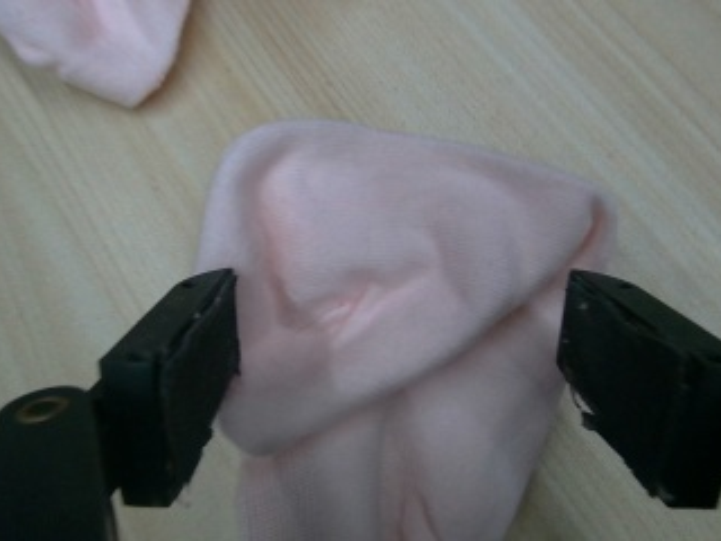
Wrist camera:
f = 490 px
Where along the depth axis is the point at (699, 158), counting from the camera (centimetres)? 12.3
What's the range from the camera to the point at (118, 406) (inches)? 2.6
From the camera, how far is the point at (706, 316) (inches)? 4.6
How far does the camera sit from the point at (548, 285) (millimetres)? 100
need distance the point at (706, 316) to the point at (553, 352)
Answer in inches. 1.9
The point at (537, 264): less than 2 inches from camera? no
